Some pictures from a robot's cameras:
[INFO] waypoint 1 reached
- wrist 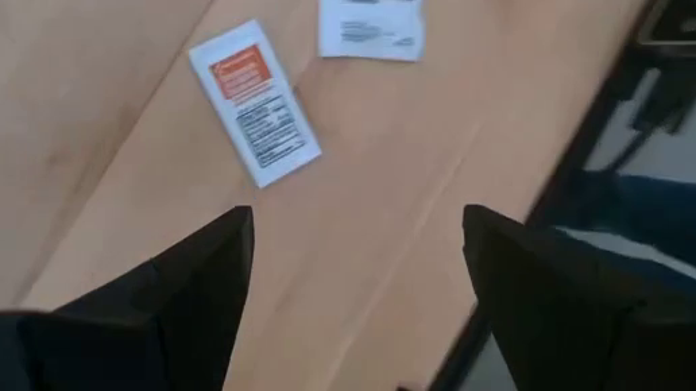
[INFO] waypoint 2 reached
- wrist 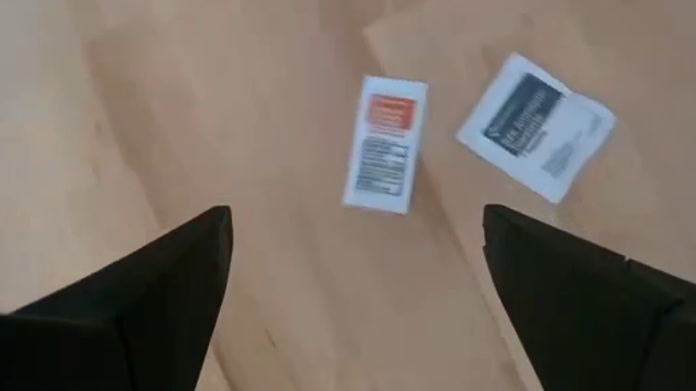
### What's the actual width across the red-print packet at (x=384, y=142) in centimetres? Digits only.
3.2

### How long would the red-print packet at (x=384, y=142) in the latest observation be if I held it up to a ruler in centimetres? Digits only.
6.6

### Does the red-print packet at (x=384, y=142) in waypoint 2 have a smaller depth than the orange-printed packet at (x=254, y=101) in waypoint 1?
no

